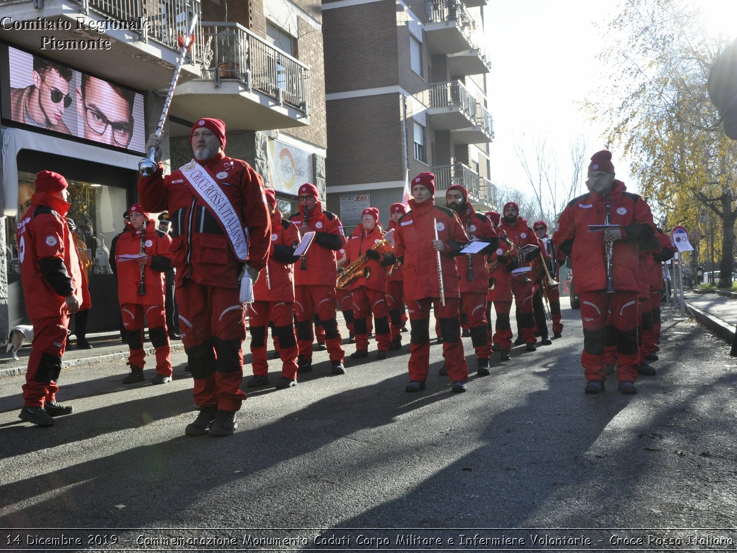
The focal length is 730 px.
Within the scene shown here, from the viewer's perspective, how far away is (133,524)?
10.8ft

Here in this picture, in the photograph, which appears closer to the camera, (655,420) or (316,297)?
(655,420)

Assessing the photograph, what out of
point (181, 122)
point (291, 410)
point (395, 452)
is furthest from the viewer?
point (181, 122)

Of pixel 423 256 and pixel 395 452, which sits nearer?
pixel 395 452

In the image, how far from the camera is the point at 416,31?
32722 millimetres

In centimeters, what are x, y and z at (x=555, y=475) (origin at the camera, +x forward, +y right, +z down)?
(397, 101, 108)

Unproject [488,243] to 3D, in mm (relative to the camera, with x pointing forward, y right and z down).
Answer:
(7232, 1188, -323)

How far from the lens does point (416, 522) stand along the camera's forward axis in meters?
3.28

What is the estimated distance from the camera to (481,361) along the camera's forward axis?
8.14 meters

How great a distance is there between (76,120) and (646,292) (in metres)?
10.4

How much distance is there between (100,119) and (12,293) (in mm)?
3914

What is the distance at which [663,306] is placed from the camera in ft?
74.9

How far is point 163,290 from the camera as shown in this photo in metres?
8.22

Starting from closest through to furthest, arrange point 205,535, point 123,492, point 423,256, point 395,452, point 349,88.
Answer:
point 205,535
point 123,492
point 395,452
point 423,256
point 349,88

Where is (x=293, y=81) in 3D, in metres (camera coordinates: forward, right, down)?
(18.75, -1.94, -5.04)

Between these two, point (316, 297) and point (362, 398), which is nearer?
point (362, 398)

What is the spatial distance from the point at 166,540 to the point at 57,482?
1.23 meters

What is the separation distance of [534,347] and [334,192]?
21316mm

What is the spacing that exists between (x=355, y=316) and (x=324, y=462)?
6.76 metres

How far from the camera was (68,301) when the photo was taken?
19.0ft

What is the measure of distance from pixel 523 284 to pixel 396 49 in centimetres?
2172

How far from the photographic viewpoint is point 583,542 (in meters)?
3.02

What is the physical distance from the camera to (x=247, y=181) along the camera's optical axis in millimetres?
5304
